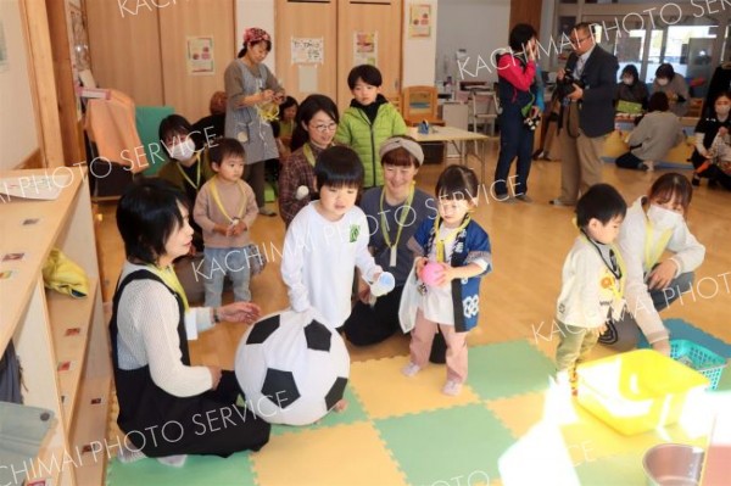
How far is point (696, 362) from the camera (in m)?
2.80
